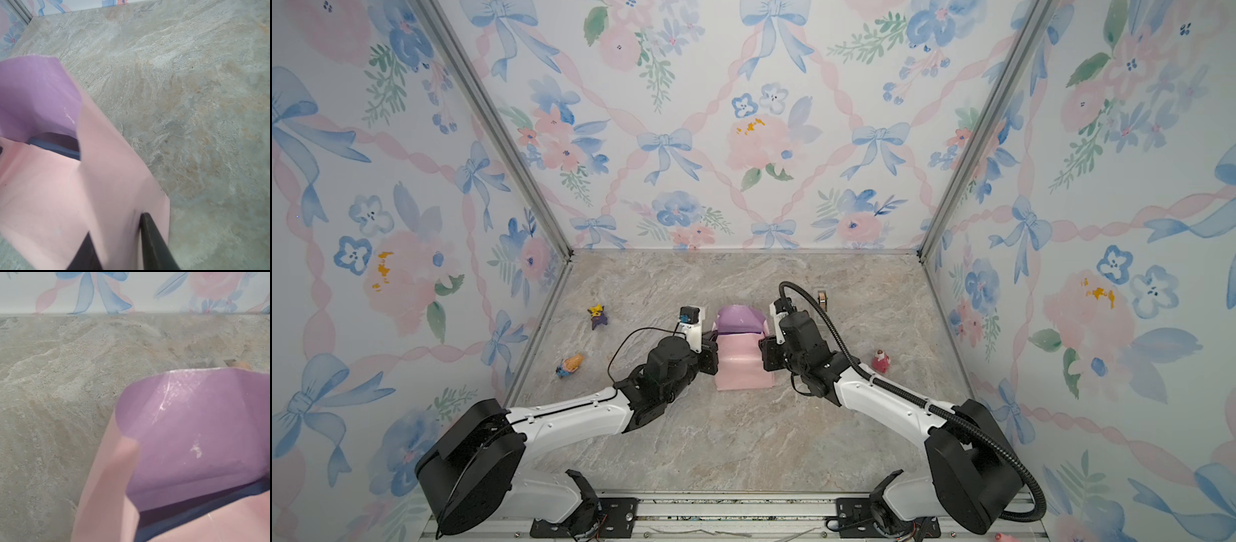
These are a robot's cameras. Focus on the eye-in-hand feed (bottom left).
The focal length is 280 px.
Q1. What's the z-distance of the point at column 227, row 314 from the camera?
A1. Maybe 24.7 inches.

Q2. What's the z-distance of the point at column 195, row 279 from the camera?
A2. Maybe 22.7 inches.

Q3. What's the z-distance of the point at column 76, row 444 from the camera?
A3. Maybe 12.1 inches.

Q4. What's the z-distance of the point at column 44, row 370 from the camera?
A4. Maybe 14.7 inches.

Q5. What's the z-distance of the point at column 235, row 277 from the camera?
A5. Maybe 24.2 inches.

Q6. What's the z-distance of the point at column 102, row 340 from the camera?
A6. Maybe 17.6 inches.

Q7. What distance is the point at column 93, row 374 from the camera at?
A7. Looks like 15.3 inches.

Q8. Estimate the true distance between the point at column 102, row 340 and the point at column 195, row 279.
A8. Around 10.4 inches.

